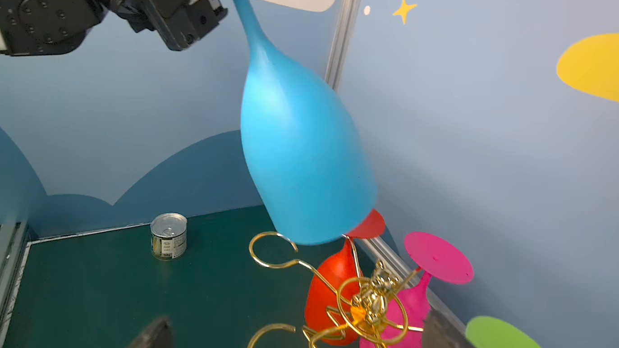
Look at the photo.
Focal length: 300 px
Grasp planning: width of the small tin can? Tell me briefly.
6.8 centimeters
